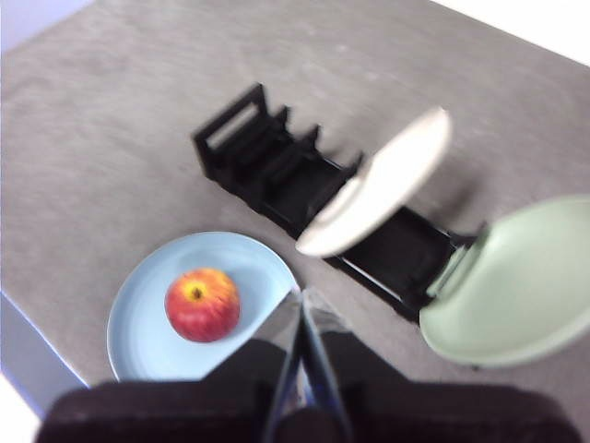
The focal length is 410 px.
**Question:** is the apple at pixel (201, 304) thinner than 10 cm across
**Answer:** yes

